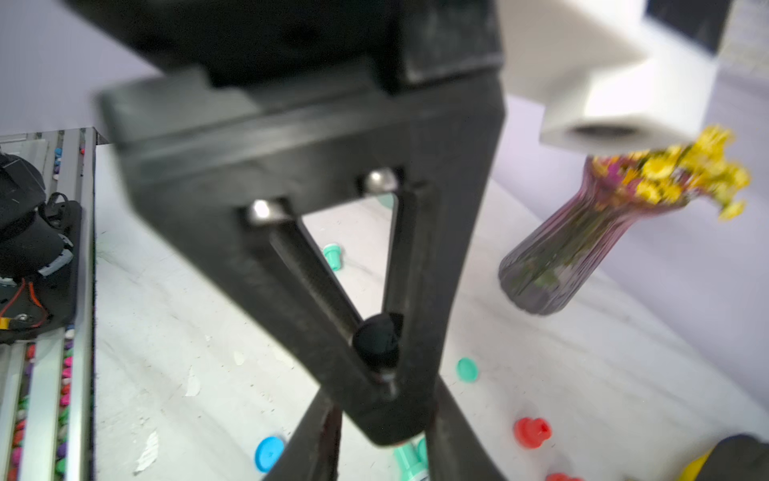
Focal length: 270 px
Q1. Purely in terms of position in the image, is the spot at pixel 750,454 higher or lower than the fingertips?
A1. lower

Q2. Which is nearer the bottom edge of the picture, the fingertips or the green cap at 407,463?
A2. the green cap at 407,463

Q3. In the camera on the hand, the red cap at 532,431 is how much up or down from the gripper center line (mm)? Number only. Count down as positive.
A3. 214

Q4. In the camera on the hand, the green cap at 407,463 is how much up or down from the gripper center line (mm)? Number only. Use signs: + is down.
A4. 210

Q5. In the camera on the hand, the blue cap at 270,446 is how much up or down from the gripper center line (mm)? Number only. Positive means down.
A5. 202

